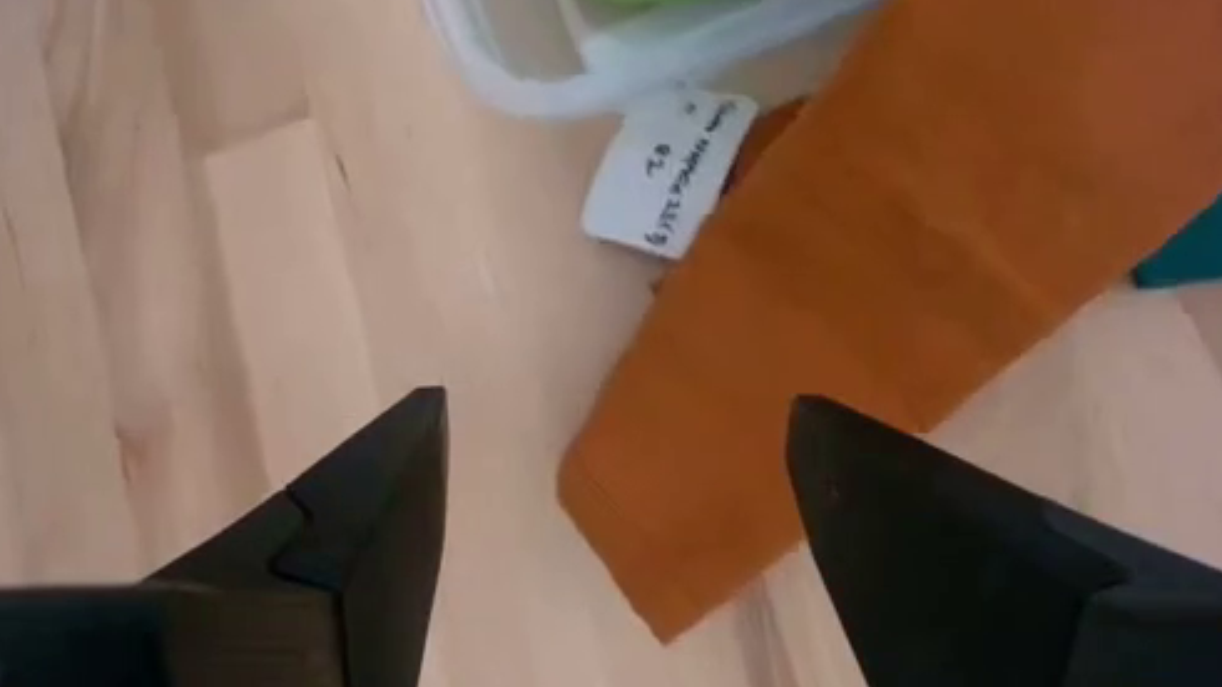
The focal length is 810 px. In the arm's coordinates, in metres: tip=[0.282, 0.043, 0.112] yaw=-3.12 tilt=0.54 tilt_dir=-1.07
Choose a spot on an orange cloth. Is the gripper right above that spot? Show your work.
Orange cloth: at (939, 235)
Spot straight below the gripper: (671, 409)
Gap right in the image ≈ 0.056 m
Gap up in the image ≈ 0.036 m
Image right, in the arm's axes = (cos(yaw), sin(yaw)) = (cos(-3.12), sin(-3.12)) = (-1.000, -0.022)
Image up, in the arm's axes = (-sin(yaw), cos(yaw)) = (0.022, -1.000)
Move = gap right * image right + gap up * image up = 0.056 * (-1.000, -0.022) + 0.036 * (0.022, -1.000) = (-0.055, -0.037) m
Goal = tip + move = (0.282, 0.043) + (-0.055, -0.037) = (0.227, 0.006) m
Distance to move = sqrt((-0.055)^2 + (-0.037)^2) = 0.066 m
Lined up (within 0.02 m)? 0.066 >= 0.02, so no
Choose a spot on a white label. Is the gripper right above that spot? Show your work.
White label: at (668, 170)
Spot straight below the gripper: (671, 409)
Gap right in the image ≈ -0.002 m
Gap up in the image ≈ 0.062 m
Image right, in the arm's axes = (cos(yaw), sin(yaw)) = (cos(-3.12), sin(-3.12)) = (-1.000, -0.022)
Image up, in the arm's axes = (-sin(yaw), cos(yaw)) = (0.022, -1.000)
Move = gap right * image right + gap up * image up = -0.002 * (-1.000, -0.022) + 0.062 * (0.022, -1.000) = (0.003, -0.062) m
Goal = tip + move = (0.282, 0.043) + (0.003, -0.062) = (0.285, -0.019) m
Distance to move = sqrt(0.003^2 + (-0.062)^2) = 0.062 m
Lined up (within 0.02 m)? 0.062 >= 0.02, so no
